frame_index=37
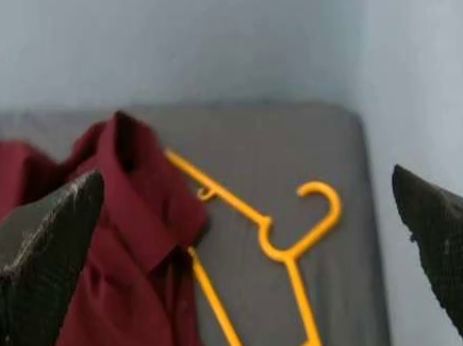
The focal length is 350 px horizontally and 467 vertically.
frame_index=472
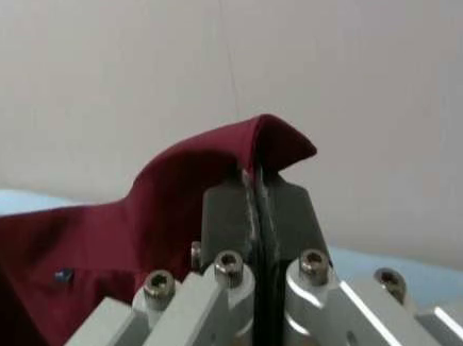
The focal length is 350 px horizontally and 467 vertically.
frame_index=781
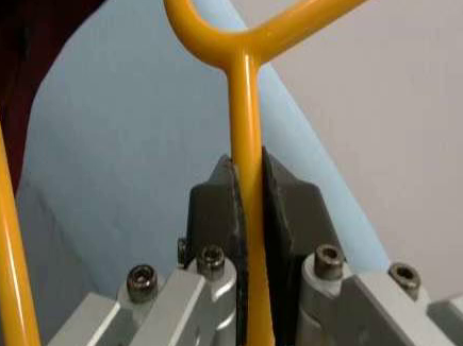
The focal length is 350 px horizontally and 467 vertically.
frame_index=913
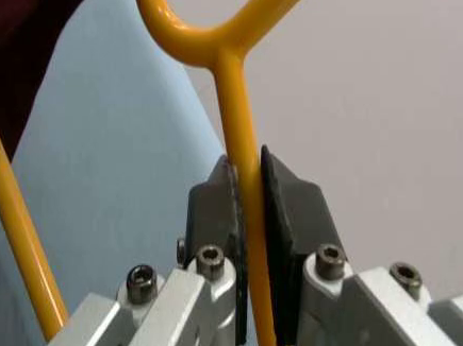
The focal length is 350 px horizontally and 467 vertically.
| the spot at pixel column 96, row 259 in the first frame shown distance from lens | 38.8 centimetres |
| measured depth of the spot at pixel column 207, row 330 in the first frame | 39.0 centimetres |
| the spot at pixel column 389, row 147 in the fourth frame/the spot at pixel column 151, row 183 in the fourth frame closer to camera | The spot at pixel column 151, row 183 in the fourth frame |
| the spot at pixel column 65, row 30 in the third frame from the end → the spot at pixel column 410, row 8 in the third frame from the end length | 80.6 centimetres |
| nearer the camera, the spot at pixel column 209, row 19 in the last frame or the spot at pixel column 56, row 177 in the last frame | The spot at pixel column 56, row 177 in the last frame |
